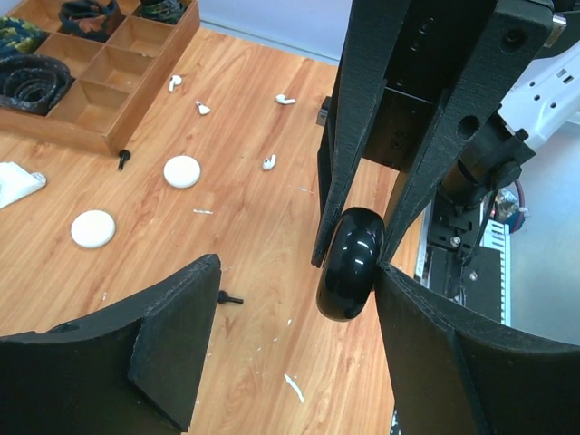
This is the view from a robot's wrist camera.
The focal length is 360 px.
[request] Camera distance of the tray at pixel (136, 86)? Roughly is fine.
[reply] 51 centimeters
[request] I want to know how far the white earbuds at pixel (269, 162) is from the camera. Roughly is fine.
[reply] 52 centimeters
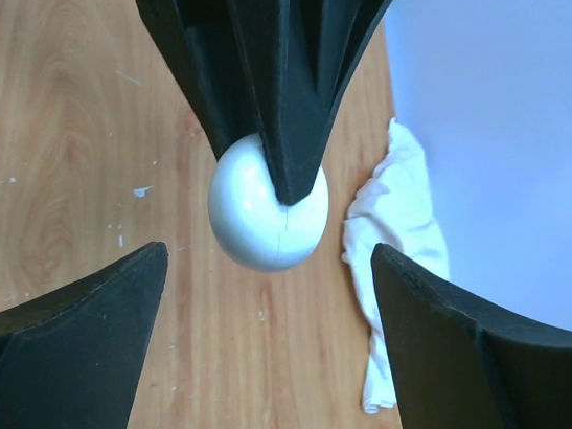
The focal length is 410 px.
[request] Camera distance of the spot at pixel (492, 341)? Roughly is fine.
[reply] 7 centimeters
[request] I want to know how far the case at pixel (266, 219) is from the camera. Roughly is fine.
[reply] 13 centimeters
